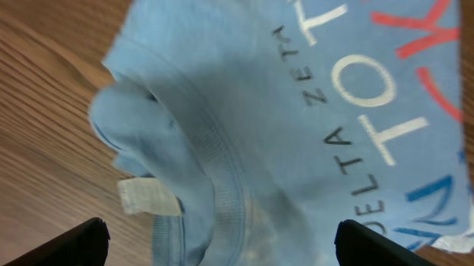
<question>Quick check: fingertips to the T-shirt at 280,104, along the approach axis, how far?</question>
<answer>Close to 11.2 cm.</answer>
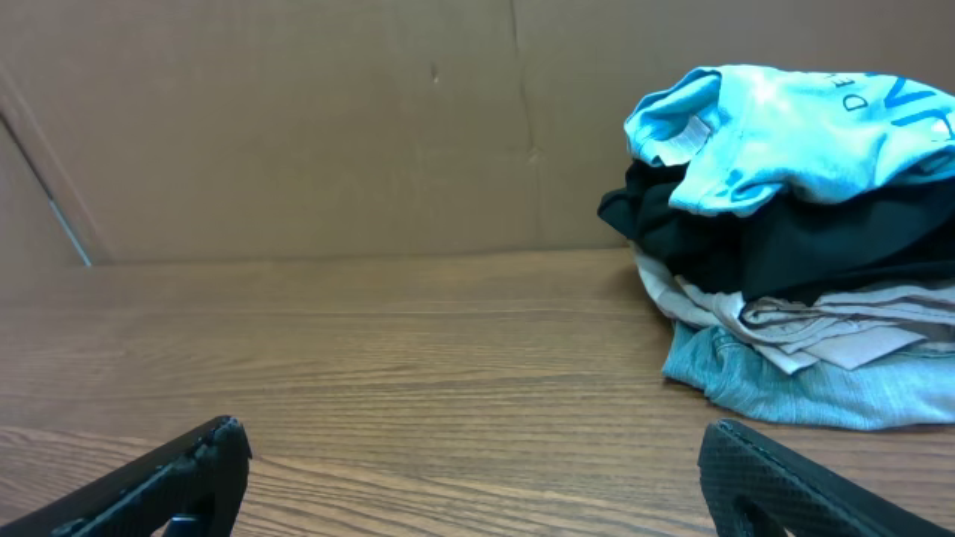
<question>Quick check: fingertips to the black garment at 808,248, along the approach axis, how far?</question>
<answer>Close to 19.7 cm.</answer>
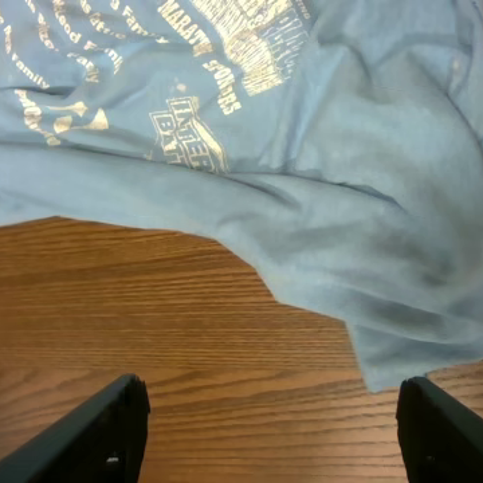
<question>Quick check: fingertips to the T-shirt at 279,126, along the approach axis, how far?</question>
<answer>Close to 20.3 cm.</answer>
